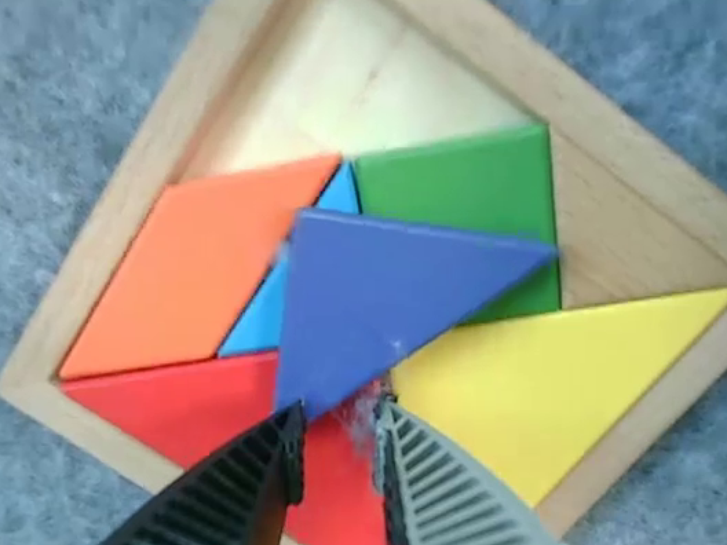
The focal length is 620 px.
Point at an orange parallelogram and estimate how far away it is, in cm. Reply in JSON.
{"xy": [197, 282], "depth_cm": 12.4}
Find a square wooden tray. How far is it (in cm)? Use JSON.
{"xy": [109, 220], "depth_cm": 12.3}
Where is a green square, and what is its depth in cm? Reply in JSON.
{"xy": [466, 179], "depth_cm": 11.5}
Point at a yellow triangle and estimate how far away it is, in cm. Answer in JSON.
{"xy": [548, 380], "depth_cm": 12.5}
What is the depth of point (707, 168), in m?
0.121
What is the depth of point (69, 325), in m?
0.129
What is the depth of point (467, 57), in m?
0.110
